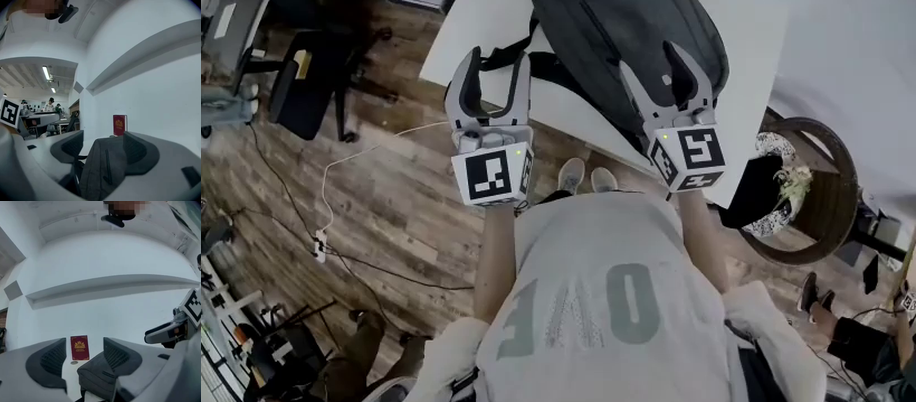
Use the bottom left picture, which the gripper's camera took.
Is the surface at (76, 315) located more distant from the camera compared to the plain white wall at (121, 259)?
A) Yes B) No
B

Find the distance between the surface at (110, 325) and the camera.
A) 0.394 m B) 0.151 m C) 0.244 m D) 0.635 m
D

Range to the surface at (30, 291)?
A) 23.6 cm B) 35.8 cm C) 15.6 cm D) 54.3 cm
D

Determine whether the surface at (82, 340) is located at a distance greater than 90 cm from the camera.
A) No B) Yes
A

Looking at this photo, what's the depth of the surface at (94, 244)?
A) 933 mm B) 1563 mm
A

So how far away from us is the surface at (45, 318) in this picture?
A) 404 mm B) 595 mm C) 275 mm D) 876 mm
B

